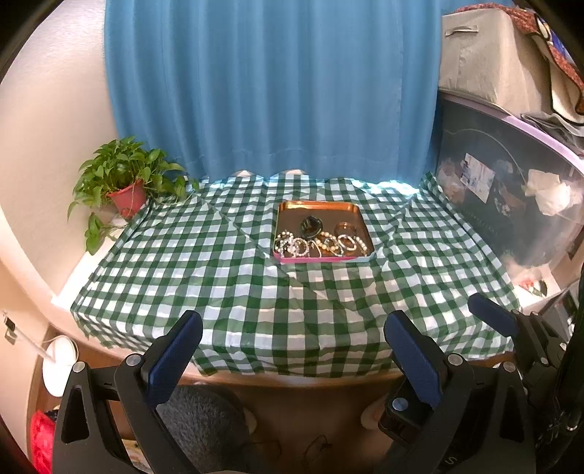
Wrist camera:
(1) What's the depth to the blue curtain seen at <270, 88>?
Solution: I'd estimate 61.0 centimetres.
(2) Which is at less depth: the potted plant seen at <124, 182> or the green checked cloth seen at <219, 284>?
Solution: The green checked cloth is in front.
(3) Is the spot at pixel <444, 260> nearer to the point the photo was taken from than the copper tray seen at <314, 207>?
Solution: Yes
